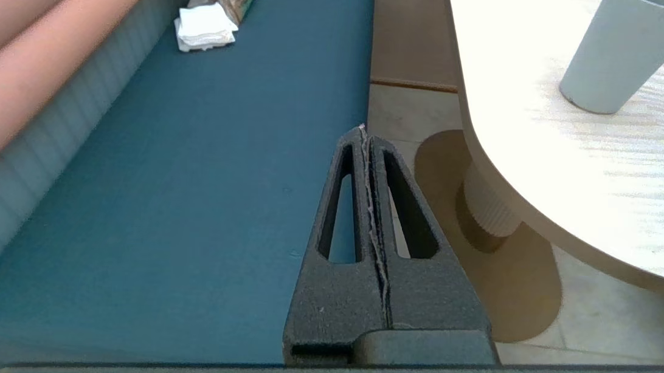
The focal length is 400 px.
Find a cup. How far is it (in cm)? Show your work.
Pixel: (629, 48)
Endpoints: (598, 7), (659, 67)
Apparent size = sqrt((659 - 598)**2 + (67 - 7)**2) = 86 px
Real size ~ 7.3 cm
Depth = focal length * real size / apparent size = 400 * 7.3 / 86 = 34.0 cm
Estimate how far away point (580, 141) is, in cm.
36.2
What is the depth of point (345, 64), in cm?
95.7
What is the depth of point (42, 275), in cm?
56.4
